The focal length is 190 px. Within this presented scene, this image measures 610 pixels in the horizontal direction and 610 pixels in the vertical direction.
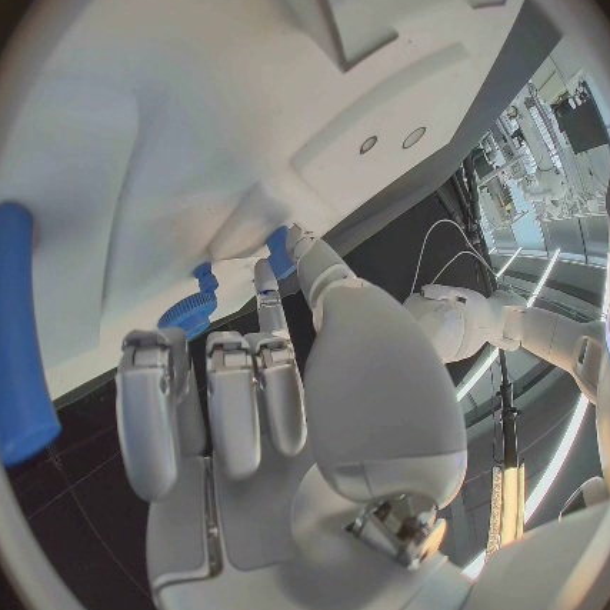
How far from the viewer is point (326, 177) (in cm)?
11.0

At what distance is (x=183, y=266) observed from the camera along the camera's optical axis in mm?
109

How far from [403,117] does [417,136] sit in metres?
0.040

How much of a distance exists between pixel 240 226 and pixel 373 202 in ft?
0.678

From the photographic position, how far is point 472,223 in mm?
471

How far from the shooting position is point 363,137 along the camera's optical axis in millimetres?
89

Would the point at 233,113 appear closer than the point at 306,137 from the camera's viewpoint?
Yes

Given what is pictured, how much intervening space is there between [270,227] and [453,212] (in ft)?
2.195

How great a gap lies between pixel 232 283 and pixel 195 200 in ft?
0.437

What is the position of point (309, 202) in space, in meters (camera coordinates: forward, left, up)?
(0.137, -0.003, 0.062)

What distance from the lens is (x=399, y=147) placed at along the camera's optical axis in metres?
0.117

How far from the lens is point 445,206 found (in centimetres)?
50.0

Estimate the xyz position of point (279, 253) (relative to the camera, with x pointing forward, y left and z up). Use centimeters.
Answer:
(13.5, 1.8, 2.9)

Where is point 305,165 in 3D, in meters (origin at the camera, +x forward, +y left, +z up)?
(0.090, 0.000, 0.058)

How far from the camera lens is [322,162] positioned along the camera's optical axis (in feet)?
0.306

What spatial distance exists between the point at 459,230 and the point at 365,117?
2.291ft

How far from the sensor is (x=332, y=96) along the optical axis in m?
0.062

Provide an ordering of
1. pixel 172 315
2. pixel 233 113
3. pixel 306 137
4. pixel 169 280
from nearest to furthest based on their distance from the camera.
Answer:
pixel 233 113 < pixel 306 137 < pixel 169 280 < pixel 172 315

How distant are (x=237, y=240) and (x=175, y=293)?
0.063 meters

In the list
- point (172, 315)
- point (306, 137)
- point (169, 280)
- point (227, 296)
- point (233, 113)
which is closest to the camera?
point (233, 113)

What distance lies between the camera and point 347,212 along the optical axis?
21.5 centimetres

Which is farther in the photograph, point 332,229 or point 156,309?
point 332,229

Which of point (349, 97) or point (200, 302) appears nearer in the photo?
point (349, 97)
